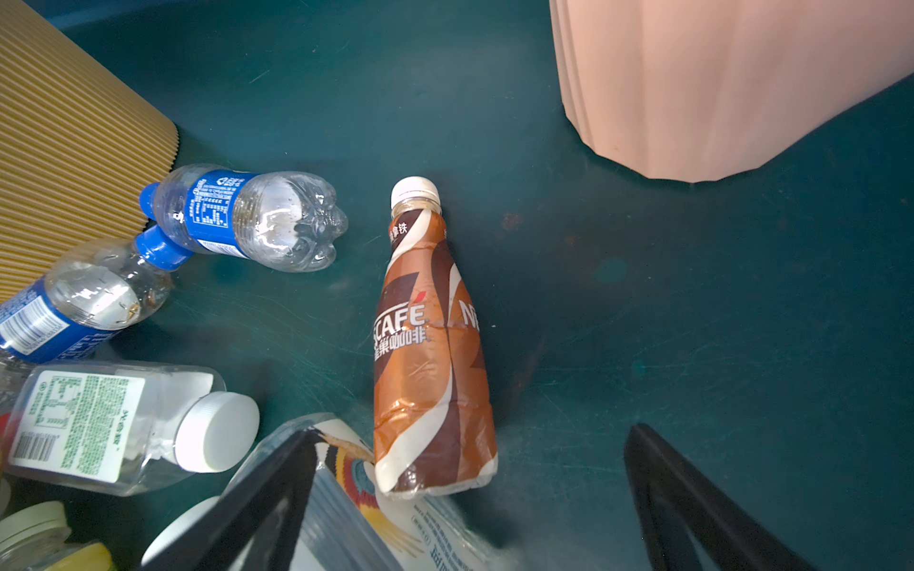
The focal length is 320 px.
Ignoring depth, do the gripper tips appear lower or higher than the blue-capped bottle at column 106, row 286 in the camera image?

lower

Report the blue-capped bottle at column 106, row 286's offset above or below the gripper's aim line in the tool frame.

down: 0.026 m

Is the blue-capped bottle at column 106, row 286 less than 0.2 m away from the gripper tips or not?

no

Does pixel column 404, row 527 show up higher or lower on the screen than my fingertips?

lower

